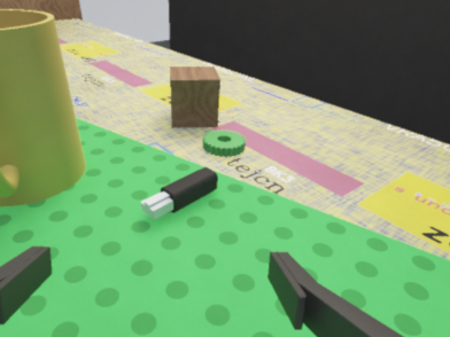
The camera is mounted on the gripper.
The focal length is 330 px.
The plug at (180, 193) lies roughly 7.3 cm from the fingertips.
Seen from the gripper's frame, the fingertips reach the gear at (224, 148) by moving 3.8 cm right, 3.6 cm up and 14.0 cm forward.
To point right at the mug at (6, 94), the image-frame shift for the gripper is up.
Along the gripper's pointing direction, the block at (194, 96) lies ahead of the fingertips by 18.1 cm.
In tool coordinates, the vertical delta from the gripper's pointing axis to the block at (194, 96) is 7.7 cm up.
